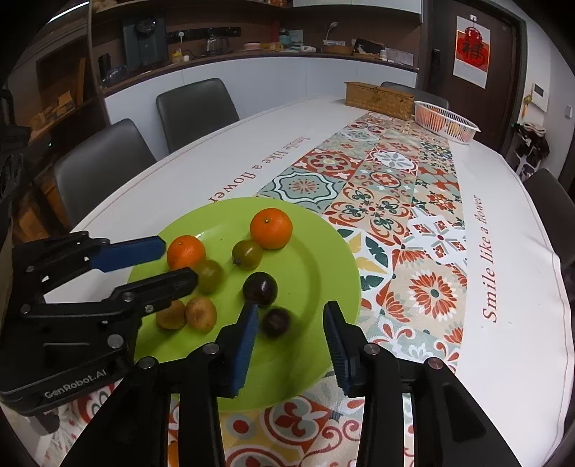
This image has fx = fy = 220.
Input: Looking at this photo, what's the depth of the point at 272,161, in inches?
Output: 14.3 in.
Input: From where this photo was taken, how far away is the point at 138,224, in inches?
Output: 10.5 in.
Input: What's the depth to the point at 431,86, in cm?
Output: 128.3 cm.
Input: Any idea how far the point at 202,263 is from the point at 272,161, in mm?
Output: 252 mm.
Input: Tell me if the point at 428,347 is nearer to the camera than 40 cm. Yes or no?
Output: Yes.
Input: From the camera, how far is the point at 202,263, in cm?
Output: 17.6 cm.
